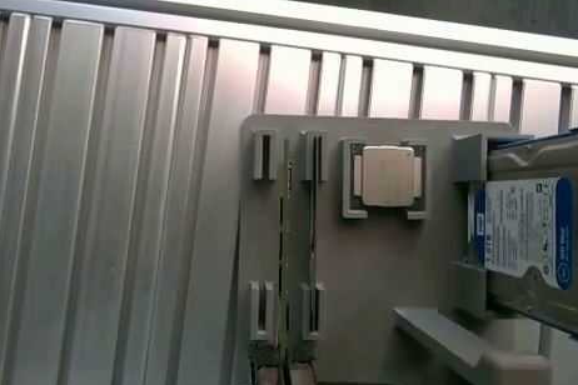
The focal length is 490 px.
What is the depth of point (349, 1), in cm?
123.7
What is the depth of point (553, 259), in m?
0.263
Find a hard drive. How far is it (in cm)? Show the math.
Position in the image: (562, 235)
Opposite edges: (563, 135), (563, 329)
Span in the image = 329 − 135 = 194 px
True span ≈ 10.2 cm
Depth = focal length × true span / span in the image = 490 × 10.2 / 194 = 25.8 cm
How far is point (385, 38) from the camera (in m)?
0.384
